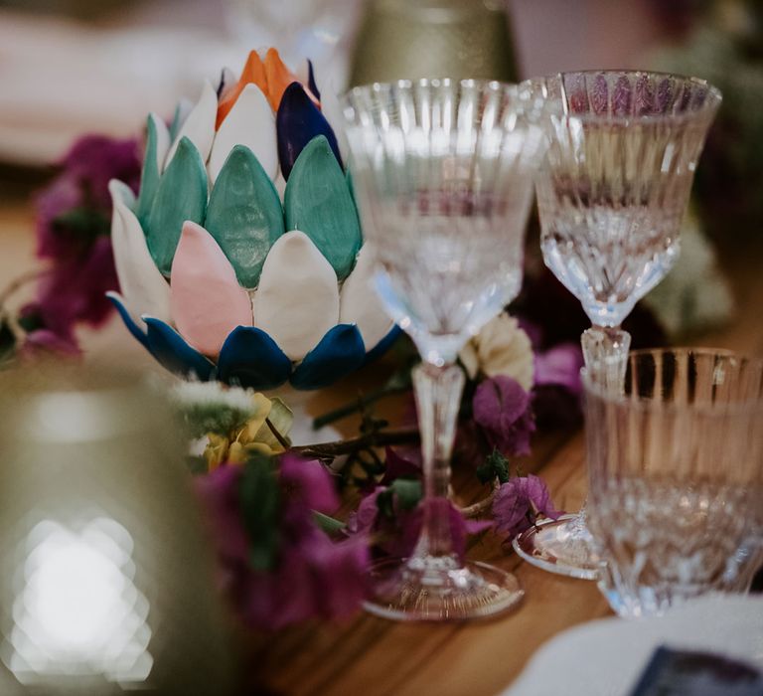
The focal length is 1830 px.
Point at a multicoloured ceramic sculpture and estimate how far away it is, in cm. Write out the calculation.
Location: (246, 240)
Opposite edges: (223, 73), (270, 386)
Span in the image = sqrt((270 - 223)^2 + (386 - 73)^2) = 317 px
True span: about 12.9 cm
Depth = focal length * true span / span in the image = 1830 * 12.9 / 317 = 74.5 cm
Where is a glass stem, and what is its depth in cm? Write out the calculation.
Location: (437, 453)
Opposite edges: (433, 559), (437, 366)
Span in the image = sqrt((437 - 433)^2 + (559 - 366)^2) = 193 px
True span: about 6.8 cm
Depth = focal length * true span / span in the image = 1830 * 6.8 / 193 = 64.5 cm
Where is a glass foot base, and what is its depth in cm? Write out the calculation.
Location: (440, 593)
Opposite edges: (373, 593), (524, 591)
Span in the image = sqrt((524 - 373)^2 + (593 - 591)^2) = 151 px
True span: about 5.5 cm
Depth = focal length * true span / span in the image = 1830 * 5.5 / 151 = 66.7 cm
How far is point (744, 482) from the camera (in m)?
0.620
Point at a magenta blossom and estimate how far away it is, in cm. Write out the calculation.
Location: (77, 241)
Opposite edges: (52, 348), (103, 137)
Span in the image = sqrt((103 - 52)^2 + (348 - 137)^2) = 217 px
True span: about 11.2 cm
Depth = focal length * true span / span in the image = 1830 * 11.2 / 217 = 94.5 cm
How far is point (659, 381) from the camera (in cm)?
68.2
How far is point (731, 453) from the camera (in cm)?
61.3
